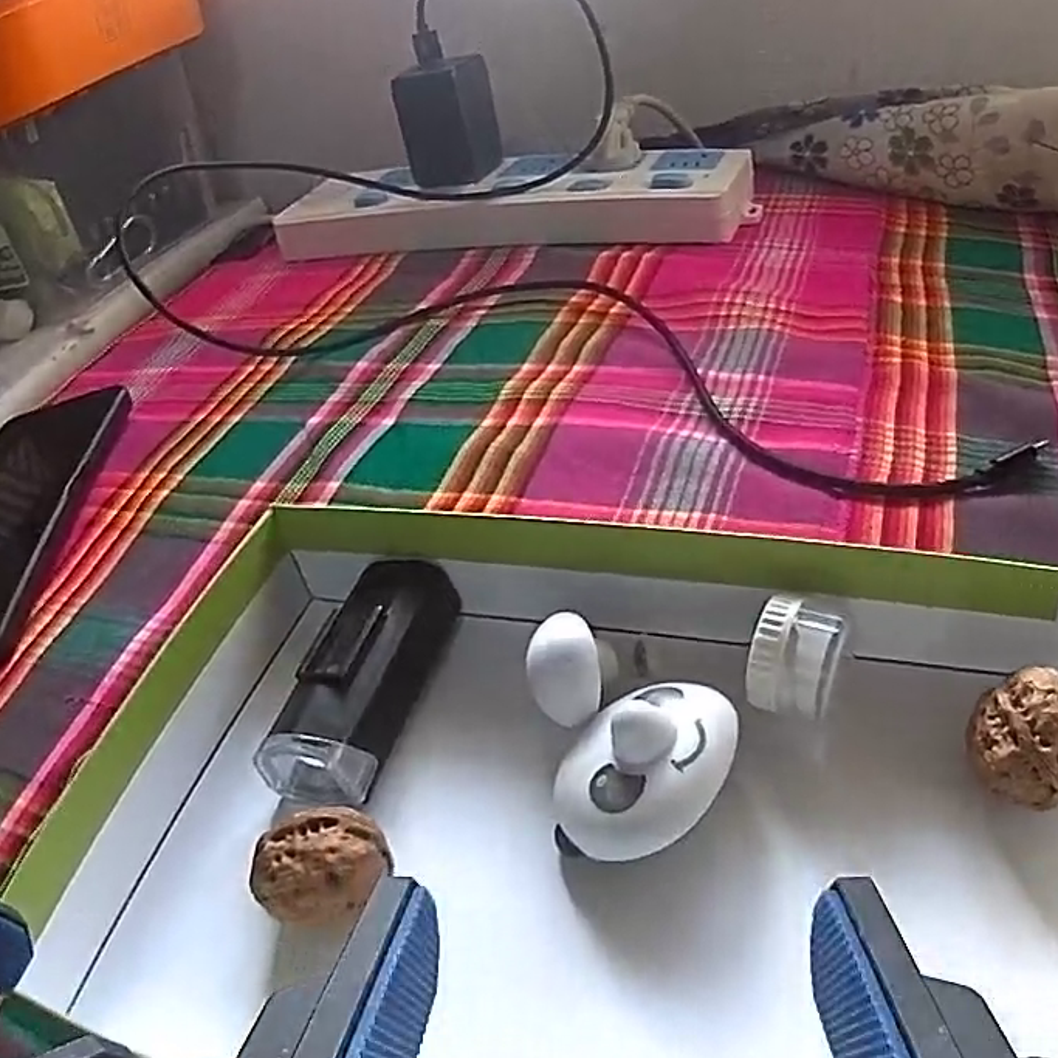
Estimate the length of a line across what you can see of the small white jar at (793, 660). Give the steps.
Actual size ≈ 2.5 cm
Opposite edges: (780, 714), (807, 603)
Size in the image = √((807 - 780)² + (714 - 603)²) = 114 px
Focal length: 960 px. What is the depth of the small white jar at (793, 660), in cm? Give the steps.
Distance from the camera = focal length × actual size / size in the image = 960 × 2.5 / 114 = 21.1 cm
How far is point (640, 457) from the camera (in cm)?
29.1
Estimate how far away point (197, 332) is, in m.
0.425
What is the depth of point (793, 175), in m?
0.465
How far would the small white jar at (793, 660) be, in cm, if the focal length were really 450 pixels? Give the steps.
Distance from the camera = focal length × actual size / size in the image = 450 × 2.5 / 114 = 9.9 cm
